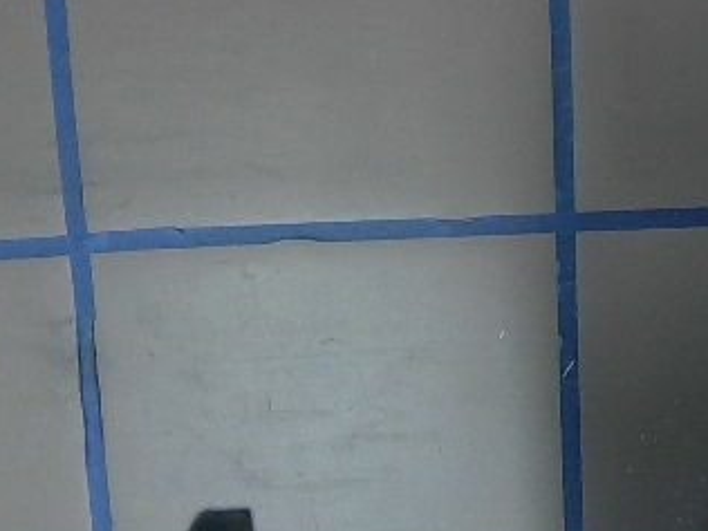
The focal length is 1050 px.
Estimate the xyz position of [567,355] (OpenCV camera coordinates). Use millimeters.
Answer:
(106, 45, 512)

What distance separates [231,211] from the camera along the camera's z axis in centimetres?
52.5

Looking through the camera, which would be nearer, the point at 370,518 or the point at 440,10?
the point at 440,10

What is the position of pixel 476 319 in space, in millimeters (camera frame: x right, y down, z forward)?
(60, 27, 516)

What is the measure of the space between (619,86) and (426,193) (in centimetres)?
10.7

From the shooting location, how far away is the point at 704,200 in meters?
0.494

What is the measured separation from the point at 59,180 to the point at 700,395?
0.332m

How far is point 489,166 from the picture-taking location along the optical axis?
50.6 cm

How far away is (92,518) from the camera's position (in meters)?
0.554

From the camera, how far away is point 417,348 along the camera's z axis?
52.1 centimetres

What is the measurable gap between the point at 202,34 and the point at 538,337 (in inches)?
8.61

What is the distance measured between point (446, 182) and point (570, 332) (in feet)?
0.315

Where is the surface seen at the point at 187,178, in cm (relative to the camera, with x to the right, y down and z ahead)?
(-8.0, -4.3, 52.6)

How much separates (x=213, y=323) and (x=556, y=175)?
0.604 ft

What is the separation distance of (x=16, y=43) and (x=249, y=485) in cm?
24.3

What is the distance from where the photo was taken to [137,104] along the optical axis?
0.524 m

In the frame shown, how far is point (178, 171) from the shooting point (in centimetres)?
52.6

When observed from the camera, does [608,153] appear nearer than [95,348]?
Yes

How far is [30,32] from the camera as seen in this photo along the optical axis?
0.527 metres

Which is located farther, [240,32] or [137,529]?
[137,529]

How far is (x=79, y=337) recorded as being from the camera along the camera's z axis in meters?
0.542
